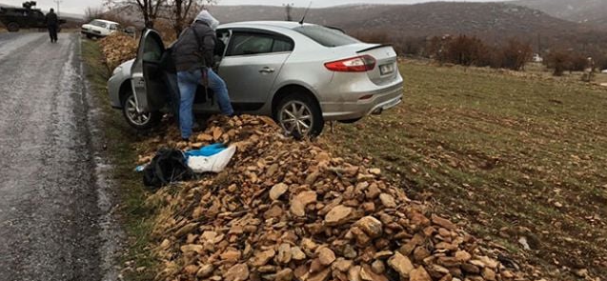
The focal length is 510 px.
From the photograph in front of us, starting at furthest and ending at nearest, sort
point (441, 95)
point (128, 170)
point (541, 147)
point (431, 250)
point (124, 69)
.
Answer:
point (441, 95) → point (541, 147) → point (124, 69) → point (128, 170) → point (431, 250)

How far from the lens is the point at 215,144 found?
20.7ft

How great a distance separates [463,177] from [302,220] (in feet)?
11.8

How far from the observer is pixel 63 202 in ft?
16.5

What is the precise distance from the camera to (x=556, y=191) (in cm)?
674

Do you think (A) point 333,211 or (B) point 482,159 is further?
(B) point 482,159

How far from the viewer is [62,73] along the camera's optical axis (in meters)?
13.4

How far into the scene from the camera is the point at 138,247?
14.1ft

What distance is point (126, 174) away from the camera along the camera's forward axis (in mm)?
5961

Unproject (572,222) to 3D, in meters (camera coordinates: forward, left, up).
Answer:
(5.71, -3.02, -0.92)

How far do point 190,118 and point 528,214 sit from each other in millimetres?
4339

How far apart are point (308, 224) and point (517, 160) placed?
215 inches

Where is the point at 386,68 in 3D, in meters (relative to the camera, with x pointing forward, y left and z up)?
(6.58, -1.08, 0.94)

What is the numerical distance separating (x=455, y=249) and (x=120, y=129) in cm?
603

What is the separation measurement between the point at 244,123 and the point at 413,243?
368cm

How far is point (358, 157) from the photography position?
7.19m

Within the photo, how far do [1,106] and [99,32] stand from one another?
22413mm

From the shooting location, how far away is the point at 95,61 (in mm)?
17309

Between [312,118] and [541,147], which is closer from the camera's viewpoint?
[312,118]

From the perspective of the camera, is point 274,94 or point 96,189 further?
point 274,94

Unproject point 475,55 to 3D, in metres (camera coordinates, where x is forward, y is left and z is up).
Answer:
(44.07, -14.92, 7.38)

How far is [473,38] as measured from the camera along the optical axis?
44.8 metres

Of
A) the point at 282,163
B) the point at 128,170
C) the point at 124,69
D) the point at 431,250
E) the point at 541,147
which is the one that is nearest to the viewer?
the point at 431,250
